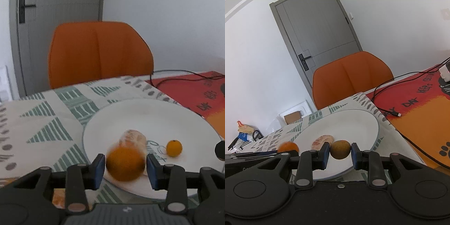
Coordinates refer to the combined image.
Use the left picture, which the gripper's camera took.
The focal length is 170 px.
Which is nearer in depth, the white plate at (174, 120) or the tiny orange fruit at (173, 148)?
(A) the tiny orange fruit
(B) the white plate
A
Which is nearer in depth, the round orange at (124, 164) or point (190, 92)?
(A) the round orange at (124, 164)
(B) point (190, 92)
A
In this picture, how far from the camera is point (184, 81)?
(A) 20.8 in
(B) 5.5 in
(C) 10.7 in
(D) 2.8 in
A
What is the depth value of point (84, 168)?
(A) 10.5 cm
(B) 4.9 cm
A
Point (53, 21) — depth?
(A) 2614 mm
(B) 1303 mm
B
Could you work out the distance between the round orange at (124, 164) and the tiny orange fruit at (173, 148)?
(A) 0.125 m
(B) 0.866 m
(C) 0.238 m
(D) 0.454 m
A
